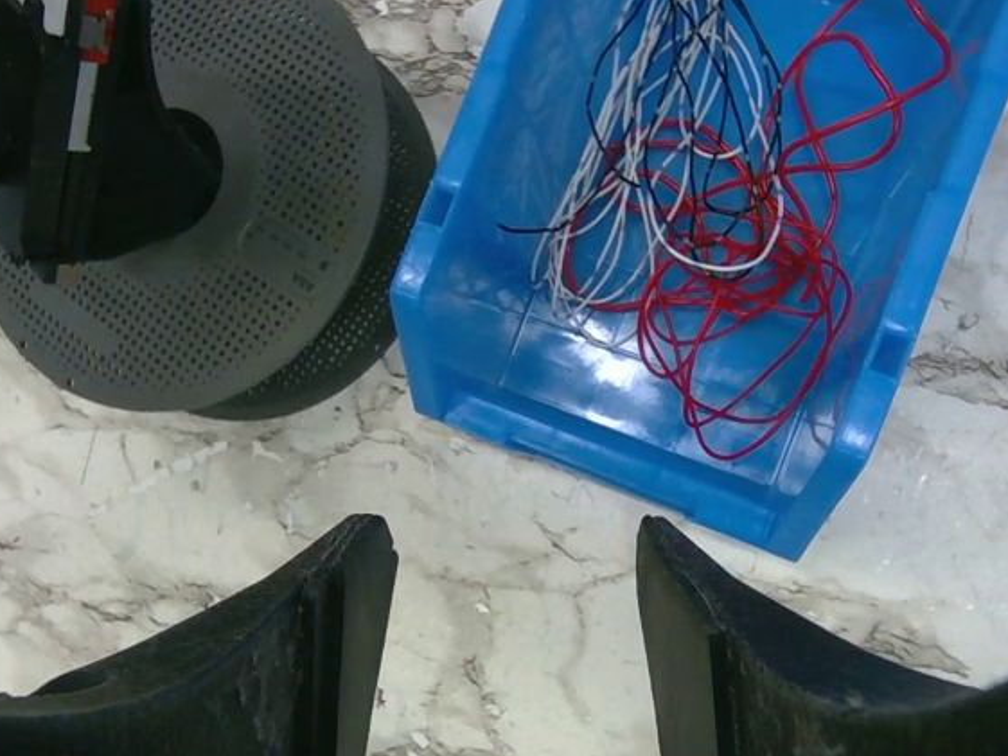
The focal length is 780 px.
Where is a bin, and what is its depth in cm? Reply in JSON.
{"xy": [565, 381], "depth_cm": 34.2}
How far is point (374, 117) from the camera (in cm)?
30.2
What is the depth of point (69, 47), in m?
0.213
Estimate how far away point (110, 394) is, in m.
0.321
